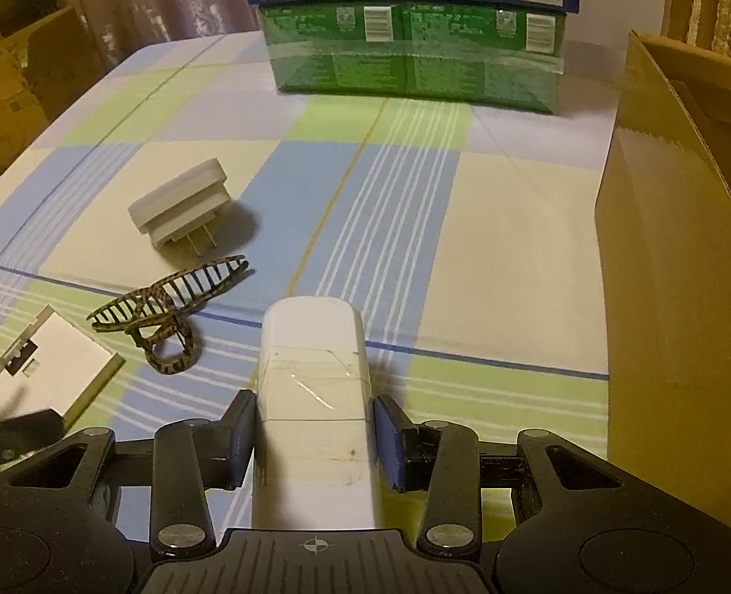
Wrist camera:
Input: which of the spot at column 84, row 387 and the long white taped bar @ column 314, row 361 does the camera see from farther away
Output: The spot at column 84, row 387 is the more distant one.
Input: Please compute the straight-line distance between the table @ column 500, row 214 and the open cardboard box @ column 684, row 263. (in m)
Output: Somewhere around 0.163 m.
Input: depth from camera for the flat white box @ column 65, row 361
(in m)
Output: Depth: 0.240 m.
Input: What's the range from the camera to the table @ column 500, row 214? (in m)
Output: Looks like 0.284 m.
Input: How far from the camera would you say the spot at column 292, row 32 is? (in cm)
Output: Its depth is about 35.3 cm.
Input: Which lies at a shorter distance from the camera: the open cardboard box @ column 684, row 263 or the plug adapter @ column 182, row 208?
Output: It's the open cardboard box.
